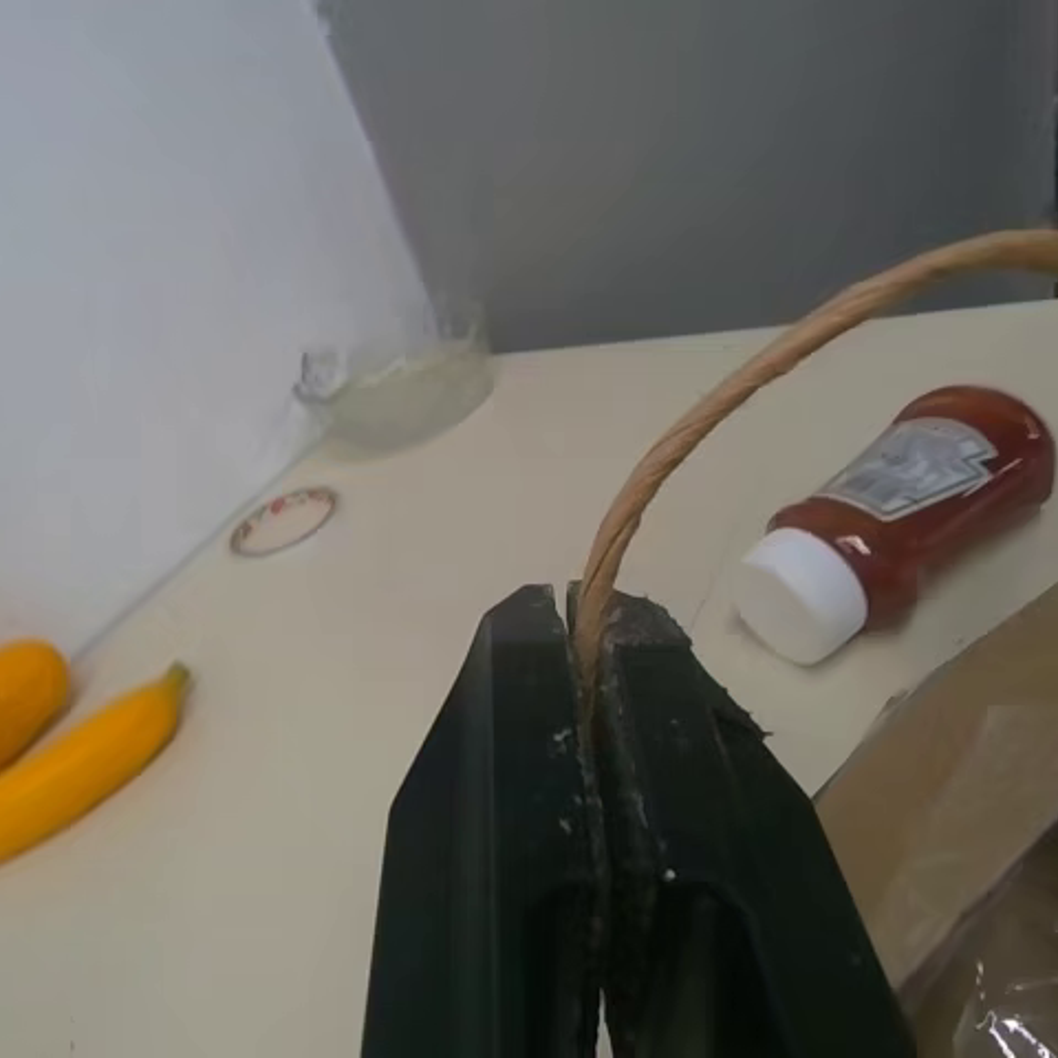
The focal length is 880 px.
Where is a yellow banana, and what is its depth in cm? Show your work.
Location: (16, 810)
Endpoints: (25, 758), (63, 826)
Size in the image = √((63 - 25)² + (826 - 758)²) = 78 px
Real size ≈ 4.1 cm
Depth = focal length × real size / size in the image = 880 × 4.1 / 78 = 46.3 cm
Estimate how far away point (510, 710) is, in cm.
7.0
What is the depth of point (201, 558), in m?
0.67
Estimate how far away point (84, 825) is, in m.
0.45
